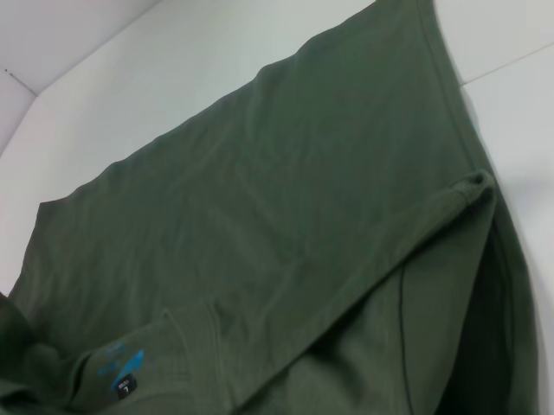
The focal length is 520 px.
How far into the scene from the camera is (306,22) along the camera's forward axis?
0.562 m

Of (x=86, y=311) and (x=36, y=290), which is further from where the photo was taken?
(x=36, y=290)

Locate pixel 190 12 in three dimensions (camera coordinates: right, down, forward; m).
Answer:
(-0.148, -0.319, 0.850)

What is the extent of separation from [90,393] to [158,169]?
0.807ft

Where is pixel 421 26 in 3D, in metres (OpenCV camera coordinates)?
(0.112, -0.148, 0.424)

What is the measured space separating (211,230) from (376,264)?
172mm

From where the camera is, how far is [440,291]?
263mm

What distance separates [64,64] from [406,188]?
0.974 metres

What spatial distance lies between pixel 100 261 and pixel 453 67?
36.0 centimetres

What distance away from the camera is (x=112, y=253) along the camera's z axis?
507mm

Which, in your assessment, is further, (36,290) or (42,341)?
(36,290)

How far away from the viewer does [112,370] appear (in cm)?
39.5

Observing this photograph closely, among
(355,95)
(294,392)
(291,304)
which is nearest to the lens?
(294,392)

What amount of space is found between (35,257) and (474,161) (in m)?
0.509

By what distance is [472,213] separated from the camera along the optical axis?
278 millimetres

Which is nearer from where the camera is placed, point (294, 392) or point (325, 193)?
point (294, 392)

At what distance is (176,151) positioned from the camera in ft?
1.834

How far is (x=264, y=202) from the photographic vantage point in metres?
0.407

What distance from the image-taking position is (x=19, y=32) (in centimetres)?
103.3

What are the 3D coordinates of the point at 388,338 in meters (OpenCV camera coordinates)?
(0.054, 0.065, 0.266)

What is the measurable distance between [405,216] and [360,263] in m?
0.038

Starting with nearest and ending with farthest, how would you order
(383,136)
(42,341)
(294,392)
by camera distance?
(294,392)
(383,136)
(42,341)

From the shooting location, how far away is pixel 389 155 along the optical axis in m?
0.352
